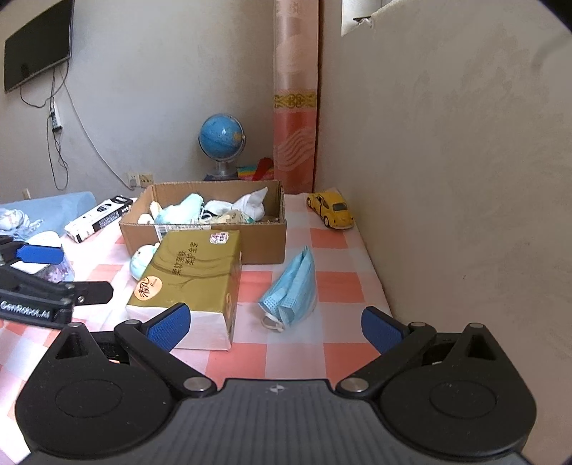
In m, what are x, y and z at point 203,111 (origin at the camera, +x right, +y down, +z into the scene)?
(-0.369, -0.653, 1.150)

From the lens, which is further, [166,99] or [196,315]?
[166,99]

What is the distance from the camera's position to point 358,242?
405mm

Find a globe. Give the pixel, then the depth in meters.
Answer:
(222, 143), 1.058 meters

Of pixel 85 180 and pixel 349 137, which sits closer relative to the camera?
pixel 349 137

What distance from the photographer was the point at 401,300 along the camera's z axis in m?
0.270

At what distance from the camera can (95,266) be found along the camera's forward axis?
0.347 metres

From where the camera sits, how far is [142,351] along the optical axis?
2.58 inches

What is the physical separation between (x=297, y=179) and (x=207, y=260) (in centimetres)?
72.8

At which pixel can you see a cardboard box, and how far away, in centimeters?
(265, 240), 33.2 centimeters

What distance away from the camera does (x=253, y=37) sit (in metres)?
0.953

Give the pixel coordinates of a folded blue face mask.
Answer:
(291, 290)

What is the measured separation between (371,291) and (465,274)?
6.08 inches

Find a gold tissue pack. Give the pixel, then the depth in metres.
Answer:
(193, 275), 0.243 metres

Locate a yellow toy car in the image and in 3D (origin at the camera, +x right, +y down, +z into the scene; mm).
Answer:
[333, 209], at (89, -58, 430)

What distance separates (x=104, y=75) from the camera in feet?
3.178

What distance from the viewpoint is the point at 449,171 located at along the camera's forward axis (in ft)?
0.602

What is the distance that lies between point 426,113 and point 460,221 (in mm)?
114

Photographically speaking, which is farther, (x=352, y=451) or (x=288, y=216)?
(x=288, y=216)

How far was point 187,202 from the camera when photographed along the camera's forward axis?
380mm

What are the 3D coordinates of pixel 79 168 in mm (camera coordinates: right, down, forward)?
(-1221, -468, 1247)

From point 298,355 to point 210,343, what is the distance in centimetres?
8.4

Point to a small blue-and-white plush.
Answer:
[141,259]
